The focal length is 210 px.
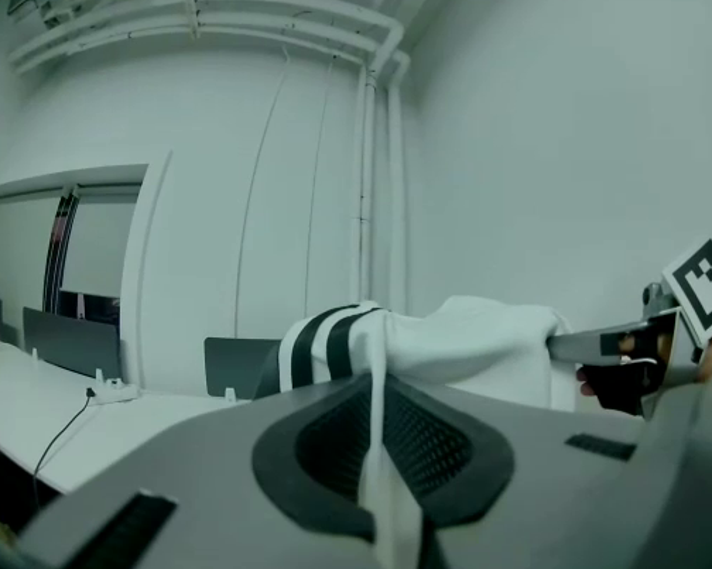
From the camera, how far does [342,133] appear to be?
3.479 feet

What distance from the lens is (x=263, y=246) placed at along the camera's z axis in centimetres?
92.1

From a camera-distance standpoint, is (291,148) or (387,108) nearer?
(291,148)

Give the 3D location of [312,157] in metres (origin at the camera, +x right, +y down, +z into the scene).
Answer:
(-0.237, -0.662, 1.005)

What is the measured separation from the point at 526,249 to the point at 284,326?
1.034 meters

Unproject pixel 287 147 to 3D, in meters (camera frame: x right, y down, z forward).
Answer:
(-0.370, -0.703, 0.967)

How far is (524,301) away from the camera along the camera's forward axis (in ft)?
2.120

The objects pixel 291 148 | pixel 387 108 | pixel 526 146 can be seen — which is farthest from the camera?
pixel 387 108

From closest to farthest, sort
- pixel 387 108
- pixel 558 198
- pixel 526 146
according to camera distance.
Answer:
pixel 558 198
pixel 526 146
pixel 387 108

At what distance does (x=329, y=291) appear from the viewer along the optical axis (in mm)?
999

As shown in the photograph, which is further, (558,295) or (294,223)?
(294,223)

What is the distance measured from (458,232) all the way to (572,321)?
0.656 m

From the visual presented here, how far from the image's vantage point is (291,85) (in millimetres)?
980

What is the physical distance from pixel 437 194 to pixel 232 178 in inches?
43.04

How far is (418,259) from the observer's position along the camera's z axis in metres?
1.155

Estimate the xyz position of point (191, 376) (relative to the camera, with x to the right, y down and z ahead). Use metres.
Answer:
(-0.718, 0.403, 0.786)

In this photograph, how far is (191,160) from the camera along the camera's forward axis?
0.820 m

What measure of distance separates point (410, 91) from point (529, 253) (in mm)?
1554

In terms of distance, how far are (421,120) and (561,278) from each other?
1.390 meters

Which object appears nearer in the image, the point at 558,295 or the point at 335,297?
the point at 558,295

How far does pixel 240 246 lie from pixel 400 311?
0.794 meters

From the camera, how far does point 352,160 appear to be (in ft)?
3.297

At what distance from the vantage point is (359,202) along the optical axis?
0.993m
